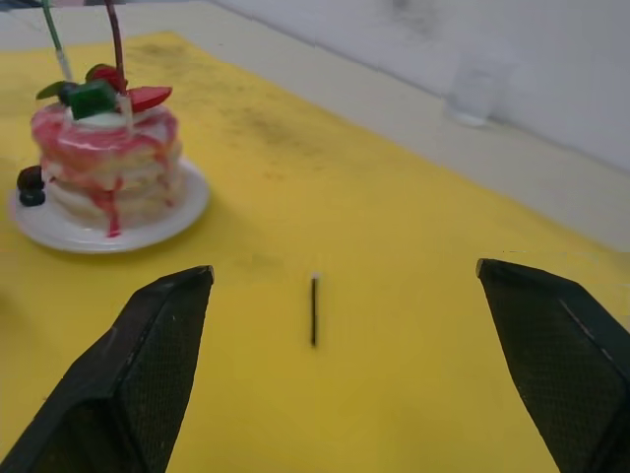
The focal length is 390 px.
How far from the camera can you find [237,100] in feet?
1.52

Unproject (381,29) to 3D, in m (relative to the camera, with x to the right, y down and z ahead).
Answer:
(0.121, -0.386, 0.683)

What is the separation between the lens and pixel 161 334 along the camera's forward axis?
0.228 feet

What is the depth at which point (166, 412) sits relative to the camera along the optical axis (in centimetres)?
7.1

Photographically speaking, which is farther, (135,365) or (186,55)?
(186,55)

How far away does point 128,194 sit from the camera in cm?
22.8

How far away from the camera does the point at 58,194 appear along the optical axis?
227 millimetres

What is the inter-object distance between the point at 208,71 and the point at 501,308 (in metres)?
0.53

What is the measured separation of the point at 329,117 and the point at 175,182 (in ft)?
0.93

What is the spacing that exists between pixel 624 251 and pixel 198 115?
0.47m

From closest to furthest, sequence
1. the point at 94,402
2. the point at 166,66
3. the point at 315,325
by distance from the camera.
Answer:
the point at 94,402 → the point at 315,325 → the point at 166,66

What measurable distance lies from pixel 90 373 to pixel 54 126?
0.21 meters

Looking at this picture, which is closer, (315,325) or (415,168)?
(315,325)

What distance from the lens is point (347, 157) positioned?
0.41 metres

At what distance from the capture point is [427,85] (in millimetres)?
672

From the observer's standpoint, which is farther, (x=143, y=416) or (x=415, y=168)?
(x=415, y=168)

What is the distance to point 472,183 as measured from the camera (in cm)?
42.7

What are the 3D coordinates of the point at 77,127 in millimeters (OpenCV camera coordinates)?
(-134, -64, 211)

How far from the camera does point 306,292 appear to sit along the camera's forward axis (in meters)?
0.25

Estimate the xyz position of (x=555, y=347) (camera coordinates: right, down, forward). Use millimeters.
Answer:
(45, 20, 71)

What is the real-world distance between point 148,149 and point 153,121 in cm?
2.1

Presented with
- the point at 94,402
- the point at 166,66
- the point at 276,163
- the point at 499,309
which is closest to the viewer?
the point at 94,402
